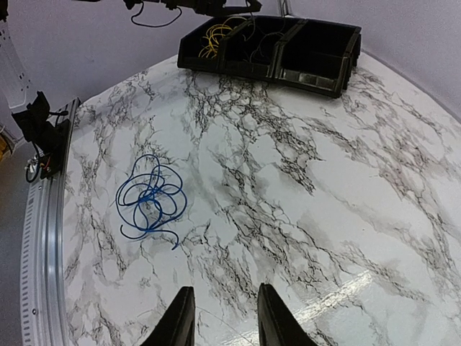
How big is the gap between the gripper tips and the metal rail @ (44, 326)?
Approximately 375 mm.
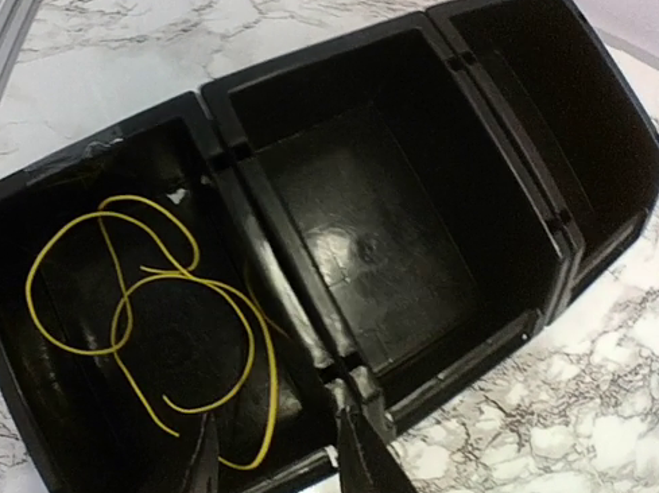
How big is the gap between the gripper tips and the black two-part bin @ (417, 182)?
Approximately 201 mm.
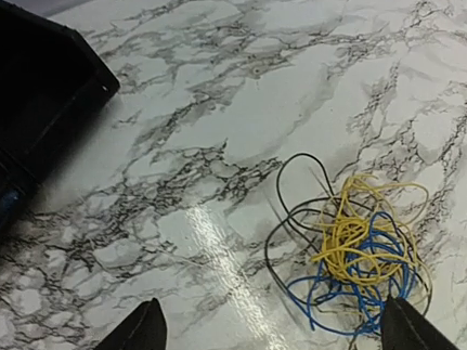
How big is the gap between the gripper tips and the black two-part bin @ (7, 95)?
Approximately 389 mm.
